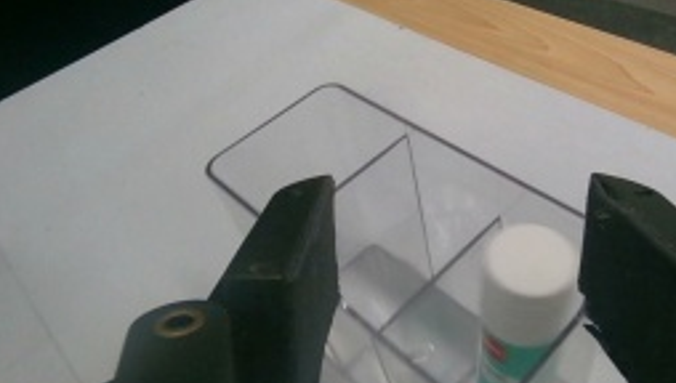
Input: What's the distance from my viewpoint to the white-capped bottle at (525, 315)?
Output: 0.144 metres
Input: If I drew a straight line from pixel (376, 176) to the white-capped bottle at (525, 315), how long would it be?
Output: 0.085 metres
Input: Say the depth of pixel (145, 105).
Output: 0.432 metres
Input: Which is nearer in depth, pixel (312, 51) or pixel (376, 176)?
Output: Pixel (376, 176)
